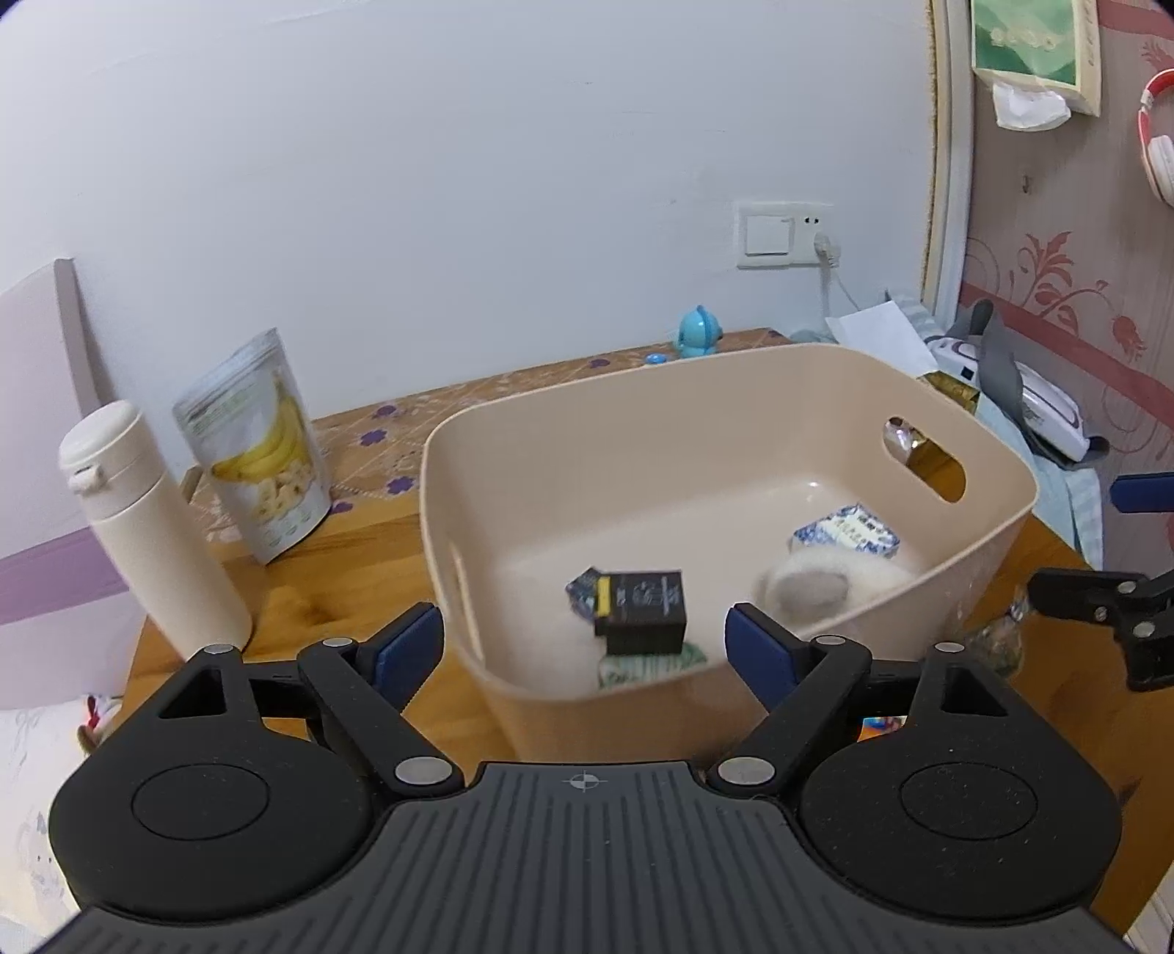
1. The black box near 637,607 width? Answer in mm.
I'd put it at 43 millimetres.
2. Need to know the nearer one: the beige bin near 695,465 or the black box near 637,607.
That would be the black box.
